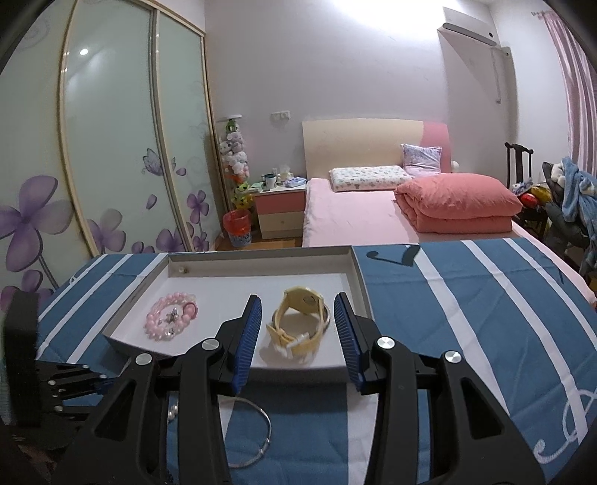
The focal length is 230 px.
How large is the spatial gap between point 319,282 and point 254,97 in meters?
2.151

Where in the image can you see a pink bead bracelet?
[168, 317]

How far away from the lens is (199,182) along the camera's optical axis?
71.16 inches

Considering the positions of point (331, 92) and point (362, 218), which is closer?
point (362, 218)

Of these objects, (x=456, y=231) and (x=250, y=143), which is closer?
(x=456, y=231)

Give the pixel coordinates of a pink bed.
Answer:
(373, 209)

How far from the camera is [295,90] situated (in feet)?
5.945

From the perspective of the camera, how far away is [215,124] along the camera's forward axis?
195.0 centimetres

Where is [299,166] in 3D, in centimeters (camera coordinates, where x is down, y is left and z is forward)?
(-72.8, -1.1, 214.1)

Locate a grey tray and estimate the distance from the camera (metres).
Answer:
[356,276], 0.299 metres

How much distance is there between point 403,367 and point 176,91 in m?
2.024

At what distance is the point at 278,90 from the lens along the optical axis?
1.822 metres

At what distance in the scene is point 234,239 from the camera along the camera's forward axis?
6.594 ft

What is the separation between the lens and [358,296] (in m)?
0.278

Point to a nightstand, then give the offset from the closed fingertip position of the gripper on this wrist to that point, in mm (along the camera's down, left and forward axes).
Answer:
(282,209), offset (-320, 140, 1856)

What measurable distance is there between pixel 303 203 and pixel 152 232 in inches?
48.14

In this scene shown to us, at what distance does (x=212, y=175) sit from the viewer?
2.056 m

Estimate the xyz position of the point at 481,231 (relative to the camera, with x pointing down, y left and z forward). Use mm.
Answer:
(-57, -971, 940)

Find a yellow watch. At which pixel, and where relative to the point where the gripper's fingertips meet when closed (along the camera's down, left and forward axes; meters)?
(299, 321), offset (0.058, 0.000, 0.134)

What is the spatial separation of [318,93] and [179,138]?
4.228ft

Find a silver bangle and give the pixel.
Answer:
(254, 433)

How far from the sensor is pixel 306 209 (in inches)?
61.34
